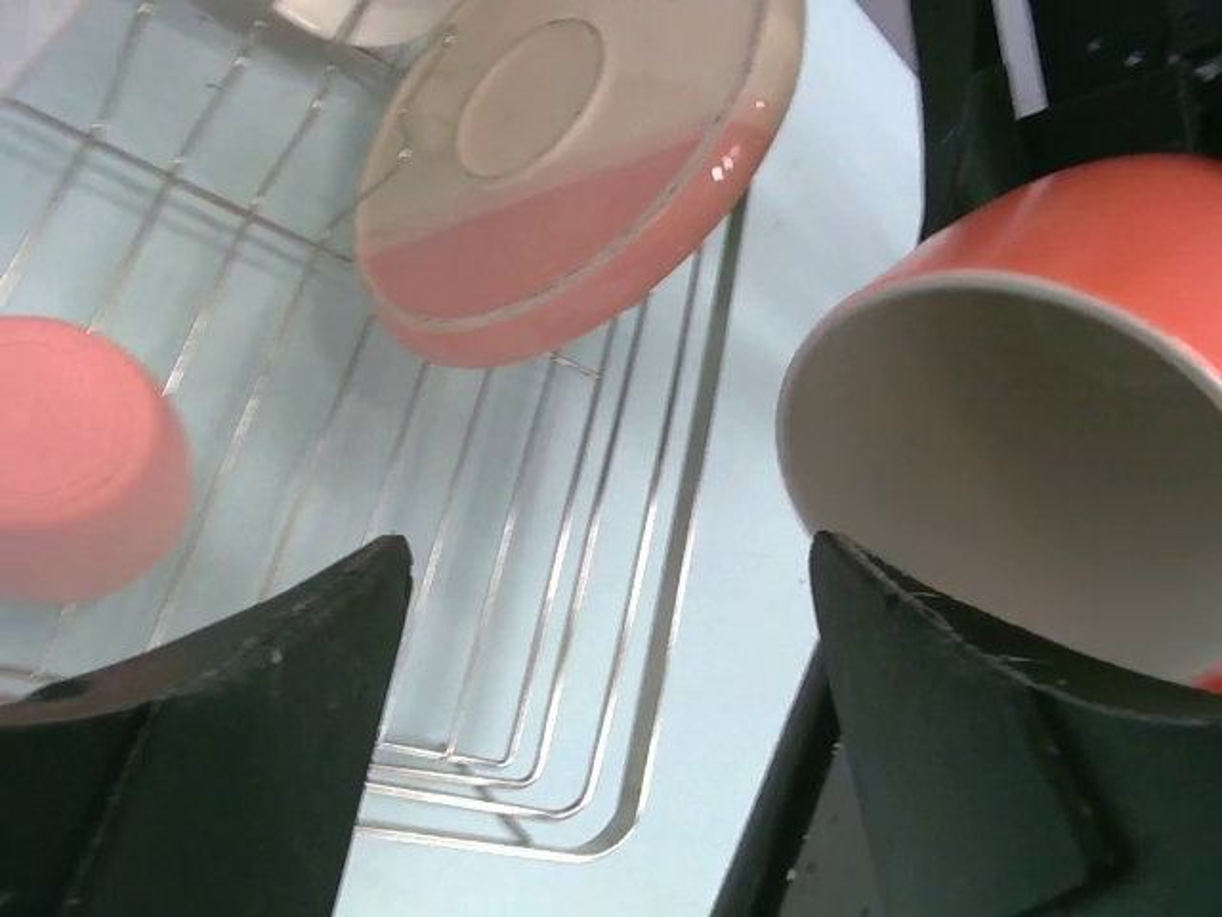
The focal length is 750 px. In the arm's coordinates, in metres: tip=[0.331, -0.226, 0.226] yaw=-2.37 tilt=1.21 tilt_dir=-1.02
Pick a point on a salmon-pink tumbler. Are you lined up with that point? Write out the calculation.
Salmon-pink tumbler: pixel (77, 459)
Going straight down, the gripper lands at: (372, 619)
Gap right in the image ~ -0.101 m
Gap up in the image ~ 0.027 m
Image right, in the arm's axes = (cos(yaw), sin(yaw)) = (cos(-2.37), sin(-2.37)) = (-0.717, -0.697)
Image up, in the arm's axes = (-sin(yaw), cos(yaw)) = (0.697, -0.717)
Move = gap right * image right + gap up * image up = -0.101 * (-0.717, -0.697) + 0.027 * (0.697, -0.717) = (0.091, 0.051) m
Goal = tip + move = (0.331, -0.226) + (0.091, 0.051) = (0.422, -0.175) m
Distance to move = sqrt(0.091**2 + 0.051**2) = 0.104 m
Lined up (within 0.02 m)? 0.104 >= 0.02, so no
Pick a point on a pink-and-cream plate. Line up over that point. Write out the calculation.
Pink-and-cream plate: pixel (573, 172)
Going straight down, the gripper lands at: (372, 619)
Gap right in the image ~ 0.022 m
Gap up in the image ~ 0.139 m
Image right, in the arm's axes = (cos(yaw), sin(yaw)) = (cos(-2.37), sin(-2.37)) = (-0.717, -0.697)
Image up, in the arm's axes = (-sin(yaw), cos(yaw)) = (0.697, -0.717)
Move = gap right * image right + gap up * image up = 0.022 * (-0.717, -0.697) + 0.139 * (0.697, -0.717) = (0.081, -0.115) m
Goal = tip + move = (0.331, -0.226) + (0.081, -0.115) = (0.412, -0.341) m
Distance to move = sqrt(0.081**2 + (-0.115)**2) = 0.141 m
Lined up before moving (within 0.02 m)? 0.141 >= 0.02, so no
